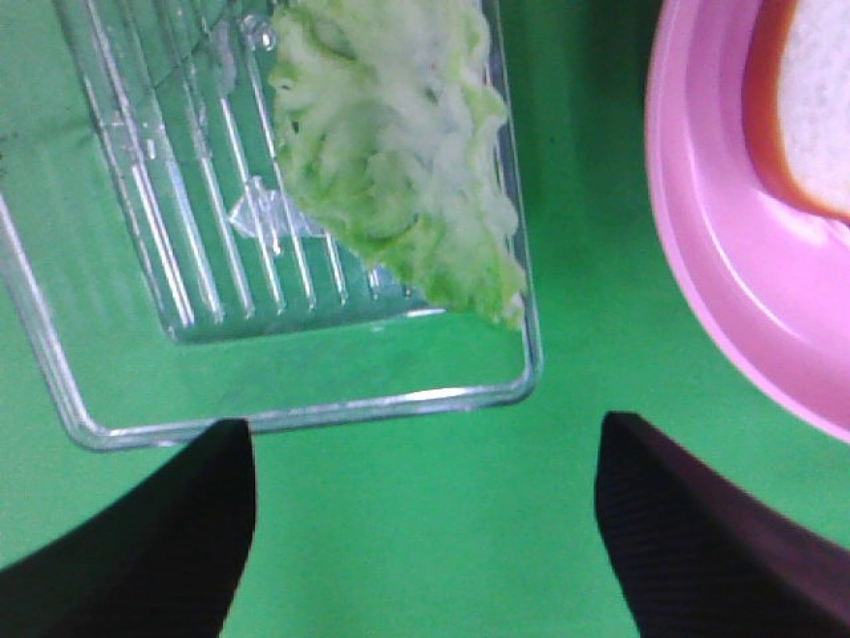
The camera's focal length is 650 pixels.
(1) How far forward until the jaws are level with the lettuce in centimeters? Digits only.
Solution: 9.7
(2) Is the lettuce left or right of the gripper, and by how much in centimeters? Digits only. Count left as positive.
Solution: 0.8
(3) gripper has to go right for the plate at x=760, y=266? True or false?
Solution: true
